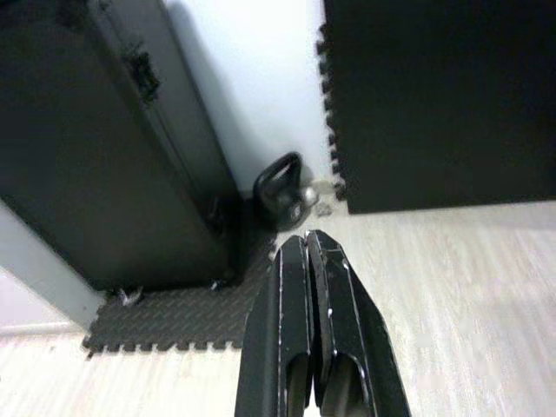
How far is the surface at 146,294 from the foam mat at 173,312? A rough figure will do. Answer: 120 mm
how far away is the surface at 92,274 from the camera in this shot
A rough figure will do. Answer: 1011 mm
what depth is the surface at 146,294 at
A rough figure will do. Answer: 1075 mm
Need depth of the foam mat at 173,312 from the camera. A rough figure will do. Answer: 1019 mm
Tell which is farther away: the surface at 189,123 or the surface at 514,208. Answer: The surface at 514,208
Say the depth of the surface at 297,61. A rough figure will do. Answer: 939 mm
